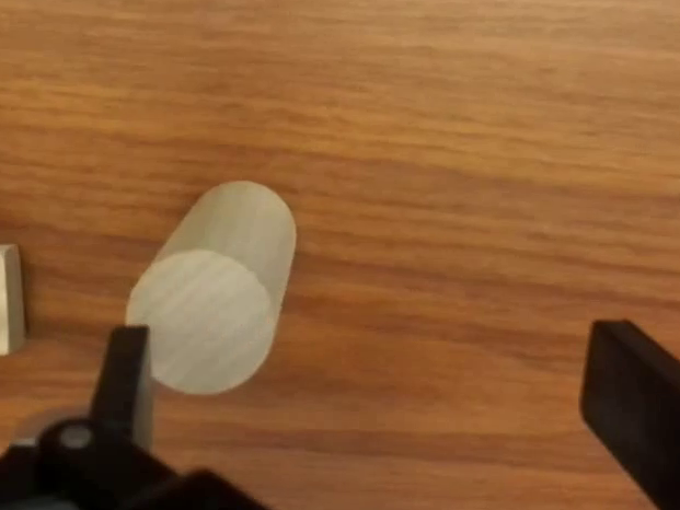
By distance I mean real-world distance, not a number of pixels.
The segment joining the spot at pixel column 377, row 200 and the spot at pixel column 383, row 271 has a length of 21 millimetres.
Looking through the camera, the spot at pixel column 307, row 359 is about 242 millimetres away.
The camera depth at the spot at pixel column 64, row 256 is 229 millimetres.
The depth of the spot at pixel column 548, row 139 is 235 millimetres.
